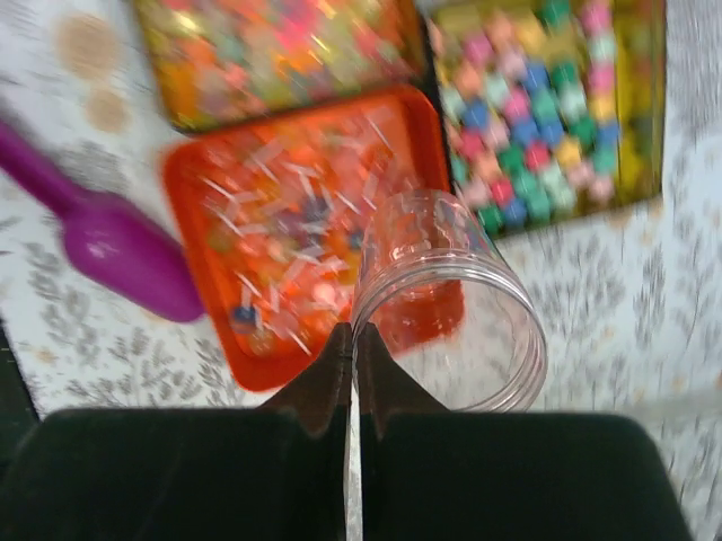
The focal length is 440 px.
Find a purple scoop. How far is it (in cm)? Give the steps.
Position in the image: (107, 242)
Endpoints: (71, 263), (116, 194)
Size in pixels = sqrt((116 - 71)**2 + (263 - 194)**2) = 82 px
True size ~ 5.7 cm
Distance = focal length * true size / size in pixels = 440 * 5.7 / 82 = 30.6 cm
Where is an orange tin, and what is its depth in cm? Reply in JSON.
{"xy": [300, 215], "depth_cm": 34.3}
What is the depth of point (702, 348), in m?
0.462
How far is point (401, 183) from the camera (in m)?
0.352
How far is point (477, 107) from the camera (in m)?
0.335
